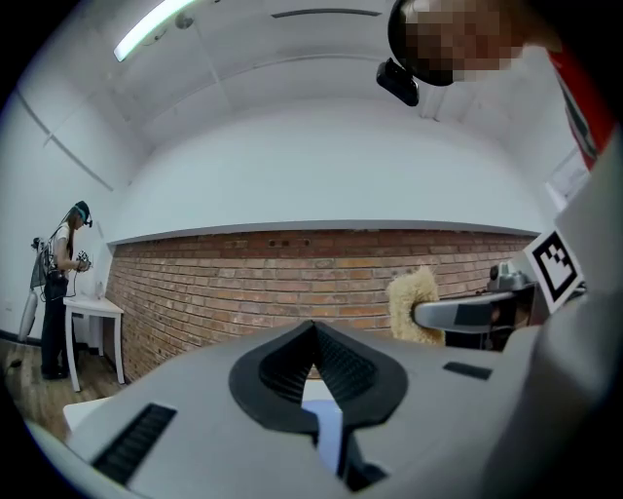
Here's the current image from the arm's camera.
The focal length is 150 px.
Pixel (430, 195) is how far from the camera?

around 27.0 in

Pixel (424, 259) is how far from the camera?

around 27.2 in

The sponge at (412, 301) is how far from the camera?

around 5.1 in

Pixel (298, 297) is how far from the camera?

around 27.2 in

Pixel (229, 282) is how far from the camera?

around 29.5 in

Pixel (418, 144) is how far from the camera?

around 34.0 in

